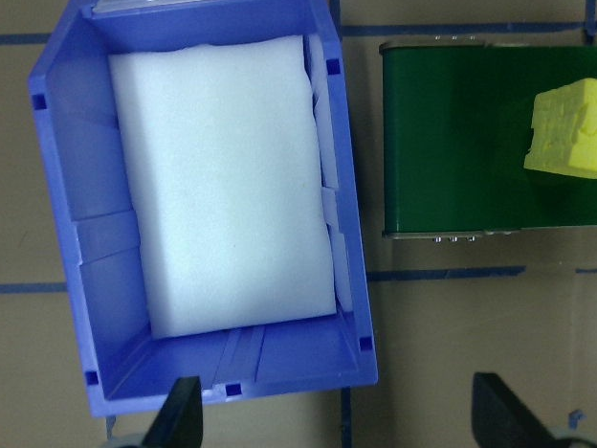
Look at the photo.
Q: How far away from the viewer does the point at (182, 54) sit? Round it.
A: 0.38 m
Q: Which has the larger distance to the camera, the point at (554, 205) or the point at (481, 277)?
A: The point at (481, 277)
Q: How far apart, point to point, are the point at (182, 54) and the point at (365, 343)? Round it.
A: 0.28 m
Q: What is the direct line distance between the point at (71, 425) and the point at (110, 212)? Round it.
A: 0.25 m
Q: Estimate the camera's range to the point at (71, 425). Round it.
A: 0.45 m
Q: which one is more distant the point at (110, 212) or the point at (365, 343)
A: The point at (110, 212)
